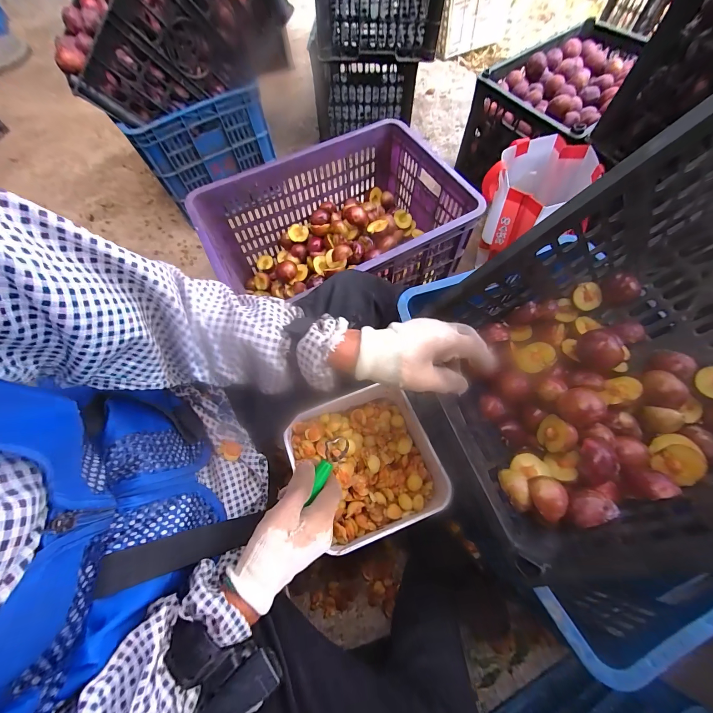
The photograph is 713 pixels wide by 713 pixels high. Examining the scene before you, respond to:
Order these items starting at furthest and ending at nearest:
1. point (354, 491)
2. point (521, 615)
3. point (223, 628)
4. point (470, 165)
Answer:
point (470, 165) → point (521, 615) → point (354, 491) → point (223, 628)

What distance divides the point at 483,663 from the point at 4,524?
74.2 cm

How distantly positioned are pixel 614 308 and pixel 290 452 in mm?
577

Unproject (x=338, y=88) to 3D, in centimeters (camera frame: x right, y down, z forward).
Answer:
(-6.1, -93.6, 105.9)

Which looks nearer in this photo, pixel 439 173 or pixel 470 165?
pixel 439 173

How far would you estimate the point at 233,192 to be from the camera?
667mm

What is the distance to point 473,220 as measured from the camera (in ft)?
1.916

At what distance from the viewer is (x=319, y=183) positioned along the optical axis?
0.753m

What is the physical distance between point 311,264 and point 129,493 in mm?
636

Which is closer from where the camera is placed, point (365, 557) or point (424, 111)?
point (365, 557)

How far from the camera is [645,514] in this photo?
340mm

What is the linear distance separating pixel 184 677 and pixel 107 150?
165.1 cm

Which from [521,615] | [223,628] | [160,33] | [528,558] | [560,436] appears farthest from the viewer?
[160,33]

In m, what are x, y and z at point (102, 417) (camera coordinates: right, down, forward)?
(-0.264, 0.063, 0.315)

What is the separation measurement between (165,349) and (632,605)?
0.649 m

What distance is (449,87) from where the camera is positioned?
1.269m

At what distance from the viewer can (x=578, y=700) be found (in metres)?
0.467

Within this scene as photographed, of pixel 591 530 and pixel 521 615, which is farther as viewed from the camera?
pixel 521 615

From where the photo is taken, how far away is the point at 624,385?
42.6cm

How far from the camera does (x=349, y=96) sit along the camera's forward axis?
1.084m

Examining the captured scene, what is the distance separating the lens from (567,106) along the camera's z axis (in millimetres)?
761

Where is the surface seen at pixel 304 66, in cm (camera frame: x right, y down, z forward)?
(-26.0, -146.5, 153.0)

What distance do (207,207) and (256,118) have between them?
37.6 centimetres
